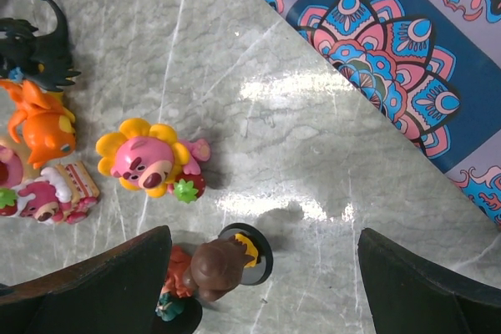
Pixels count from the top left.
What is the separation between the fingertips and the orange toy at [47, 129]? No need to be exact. 22 cm from the fingertips.
